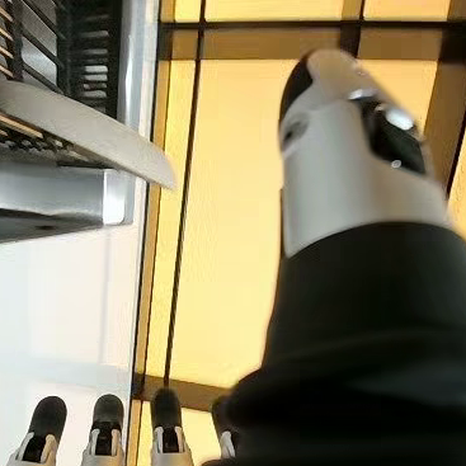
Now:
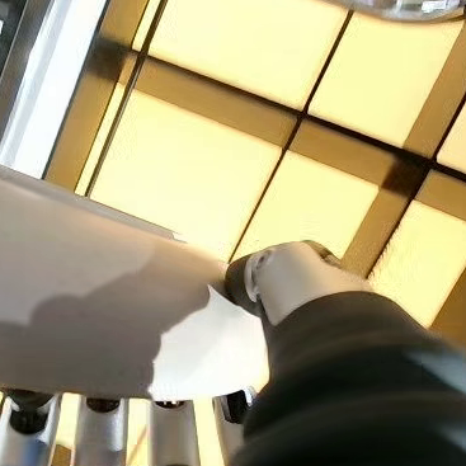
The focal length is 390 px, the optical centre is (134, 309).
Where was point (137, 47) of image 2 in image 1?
[190, 19]
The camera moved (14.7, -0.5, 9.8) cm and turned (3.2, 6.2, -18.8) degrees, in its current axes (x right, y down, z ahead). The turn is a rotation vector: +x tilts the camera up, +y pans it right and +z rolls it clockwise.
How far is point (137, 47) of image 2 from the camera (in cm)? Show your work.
Match in image 1: (190, 19)
Lens distortion: small
Corrected for the turn = (190, 19) rotated by (-3.2, -6.2, 18.8) degrees = (228, 81)
Shift in x = 228 - 137 = 91 px
Pixels from centre = 228 - 134 = 94 px
Depth = (focal length * move right - pixels from centre * move ahead) / shift = (390 * 14.7 - 94 * 9.8) / 91 = (5733 - 921.2) / 91 = 4811.8 / 91 = 52.9 cm
